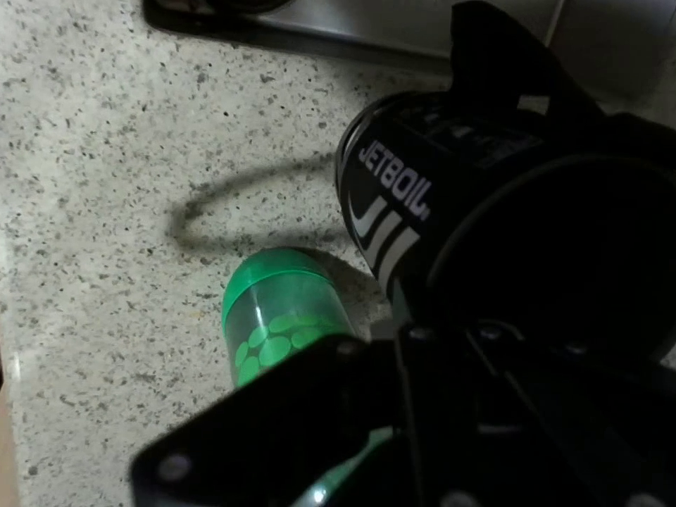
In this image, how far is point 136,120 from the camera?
322 millimetres

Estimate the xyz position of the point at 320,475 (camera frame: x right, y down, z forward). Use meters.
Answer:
(-0.004, 0.049, 0.114)

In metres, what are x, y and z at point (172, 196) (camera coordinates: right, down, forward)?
(-0.114, -0.039, 0.351)

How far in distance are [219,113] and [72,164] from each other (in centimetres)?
9.8

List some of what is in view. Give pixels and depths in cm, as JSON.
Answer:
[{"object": "sink", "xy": [367, 24], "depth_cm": 48.9}, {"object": "black flask", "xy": [466, 186], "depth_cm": 15.9}]

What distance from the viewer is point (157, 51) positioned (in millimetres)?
306

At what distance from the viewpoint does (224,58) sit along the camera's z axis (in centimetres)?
31.9

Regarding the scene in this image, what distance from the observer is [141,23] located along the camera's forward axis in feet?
0.97

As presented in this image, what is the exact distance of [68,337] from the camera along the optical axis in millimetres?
382

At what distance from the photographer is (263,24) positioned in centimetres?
45.8

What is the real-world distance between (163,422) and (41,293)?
0.16 metres

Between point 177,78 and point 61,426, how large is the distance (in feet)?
0.98

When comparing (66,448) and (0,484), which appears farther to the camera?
(0,484)

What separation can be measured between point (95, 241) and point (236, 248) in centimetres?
9.6

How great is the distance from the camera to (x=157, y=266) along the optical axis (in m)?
0.37

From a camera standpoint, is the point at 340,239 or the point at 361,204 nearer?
the point at 361,204

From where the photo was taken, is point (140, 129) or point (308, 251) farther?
point (308, 251)

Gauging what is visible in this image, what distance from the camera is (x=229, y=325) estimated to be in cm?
33.7
